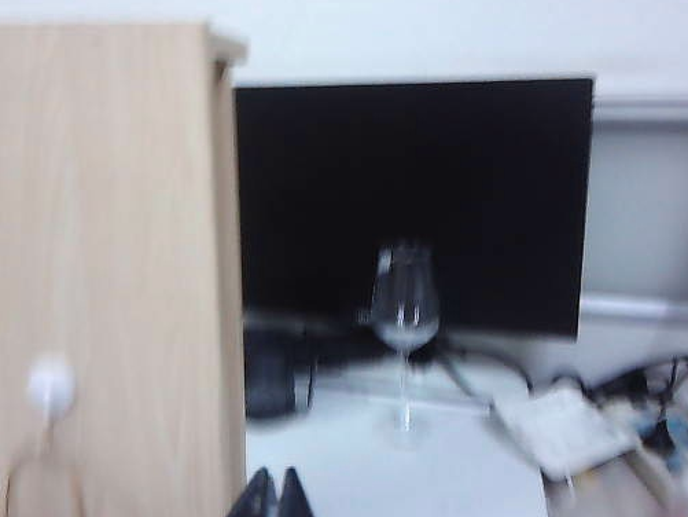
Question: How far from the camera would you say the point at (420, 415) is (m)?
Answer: 0.773 m

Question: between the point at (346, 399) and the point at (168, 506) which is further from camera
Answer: the point at (346, 399)

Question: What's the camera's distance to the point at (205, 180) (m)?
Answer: 0.356 m

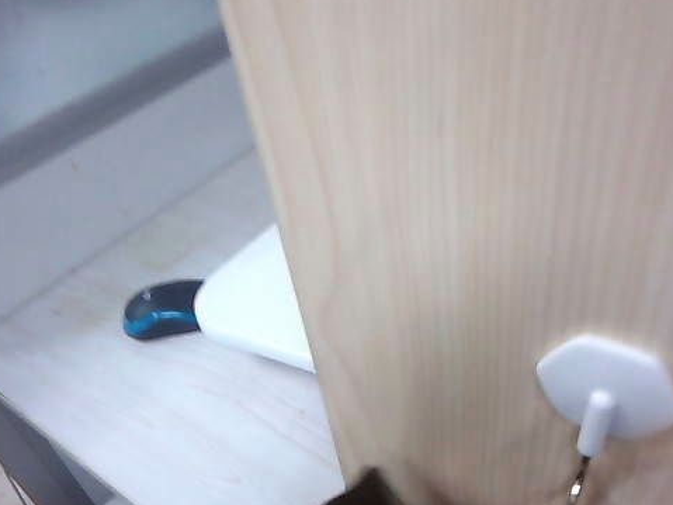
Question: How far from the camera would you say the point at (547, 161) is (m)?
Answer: 0.124 m

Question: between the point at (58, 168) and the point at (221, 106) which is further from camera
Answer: the point at (221, 106)

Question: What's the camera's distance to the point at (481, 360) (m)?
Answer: 0.167 m

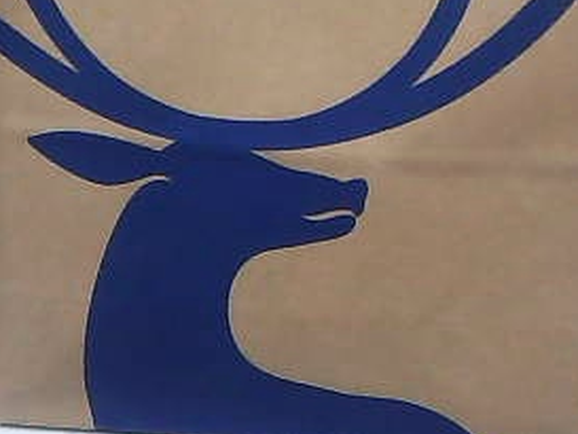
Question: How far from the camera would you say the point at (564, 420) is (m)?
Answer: 0.316 m

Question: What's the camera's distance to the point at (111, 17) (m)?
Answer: 0.265 m

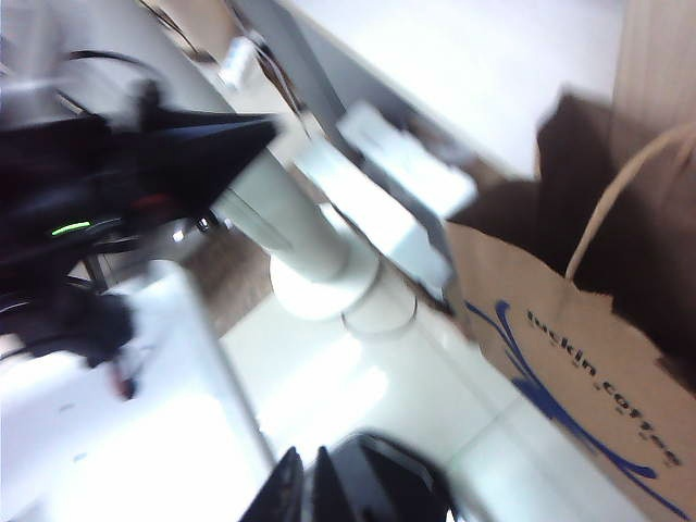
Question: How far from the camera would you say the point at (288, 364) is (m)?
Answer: 1.191 m

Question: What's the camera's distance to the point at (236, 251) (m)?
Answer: 1.445 m

